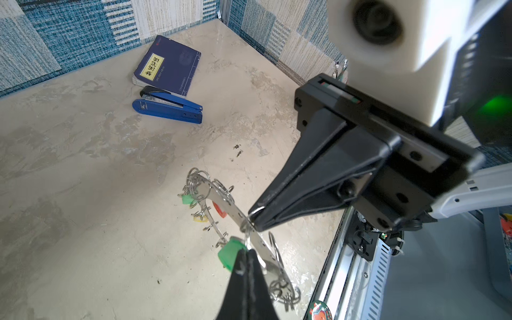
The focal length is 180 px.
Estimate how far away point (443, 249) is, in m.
0.487
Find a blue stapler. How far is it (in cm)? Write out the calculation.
Location: (159, 103)
Edge pixels: (166, 118), (170, 93)
Apparent size = √((170 − 166)² + (118 − 93)²) = 25 px
Physical size ≈ 5.8 cm
Depth = focal length × physical size ÷ apparent size = 180 × 5.8 ÷ 25 = 41.8 cm
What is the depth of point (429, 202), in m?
0.096
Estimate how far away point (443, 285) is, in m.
0.439
